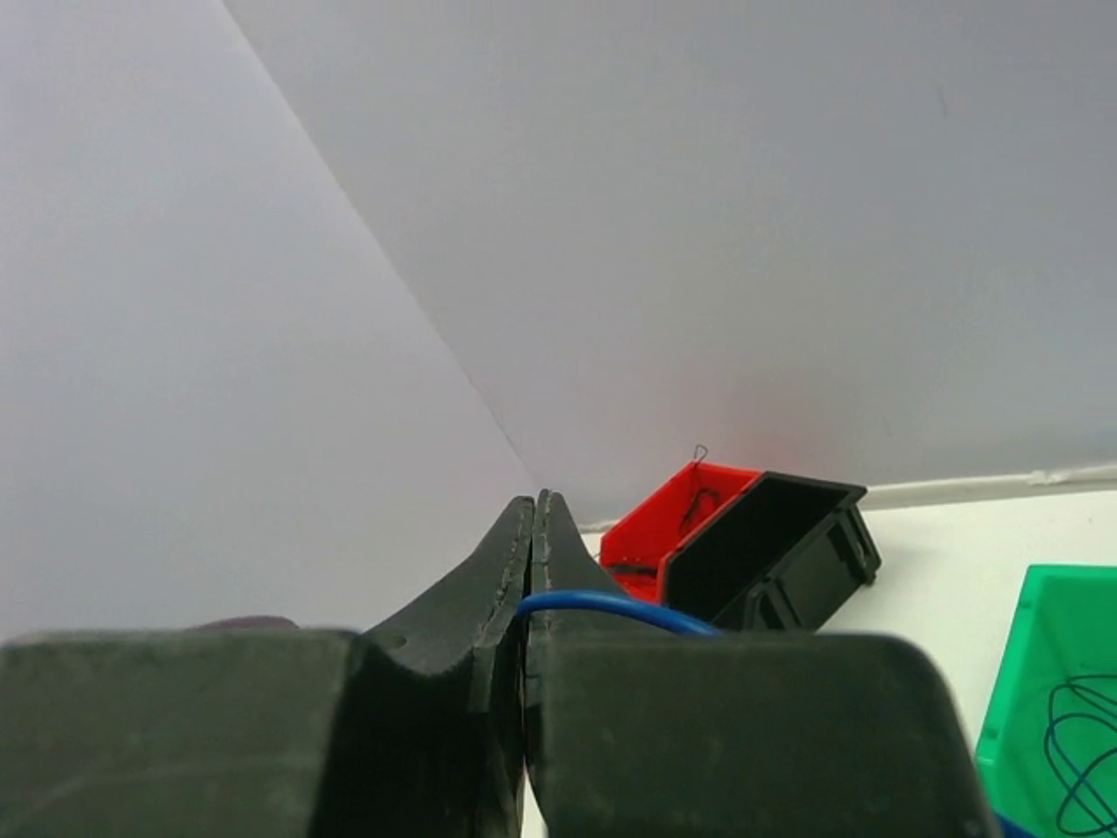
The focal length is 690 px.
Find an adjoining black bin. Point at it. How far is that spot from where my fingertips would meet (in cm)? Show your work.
Where the fingertips would meet: at (537, 513), depth: about 14.9 cm
Adjoining black bin: at (719, 576), depth: about 63.9 cm
Ahead = object depth - fingertip depth = 63.9 - 14.9 = 49.0 cm
Right of the fingertips: about 15.1 cm
Down from the fingertips: about 12.2 cm
Distance = sqrt(ahead^2 + right^2 + down^2) = sqrt(49.0^2 + 15.1^2 + 12.2^2) = 52.7 cm
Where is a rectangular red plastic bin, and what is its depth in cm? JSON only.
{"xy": [653, 533], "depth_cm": 74.1}
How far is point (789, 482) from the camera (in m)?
0.63
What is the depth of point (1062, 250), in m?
0.50
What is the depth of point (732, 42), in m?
0.55
